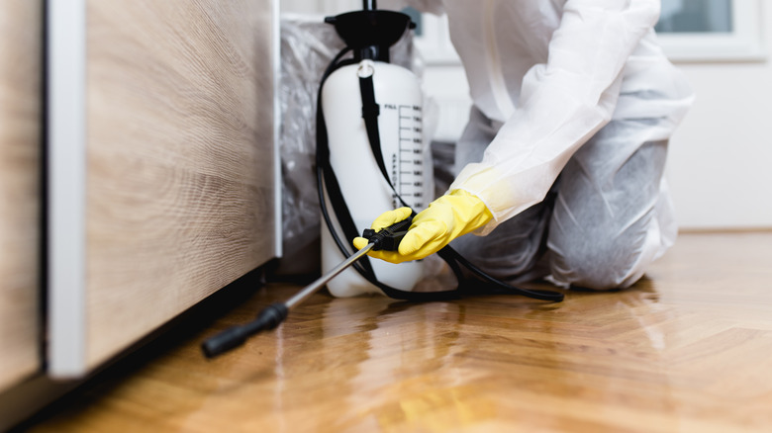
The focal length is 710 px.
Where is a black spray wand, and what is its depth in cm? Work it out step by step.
Location: (284, 306)
Edge pixels: (207, 356), (411, 221)
Apparent size = √((411 - 207)² + (356 - 221)²) = 245 px
Physical size ≈ 26.3 cm
Depth = focal length × physical size / apparent size = 710 × 26.3 / 245 = 76.2 cm
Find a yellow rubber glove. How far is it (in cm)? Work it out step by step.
Location: (432, 225)
Edge pixels: (356, 248), (485, 207)
Apparent size = √((485 - 356)² + (248 - 207)²) = 135 px
Physical size ≈ 20.2 cm
Depth = focal length × physical size / apparent size = 710 × 20.2 / 135 = 106.2 cm
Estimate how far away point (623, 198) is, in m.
1.375
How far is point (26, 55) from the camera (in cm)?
69.6
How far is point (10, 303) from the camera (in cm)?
67.4
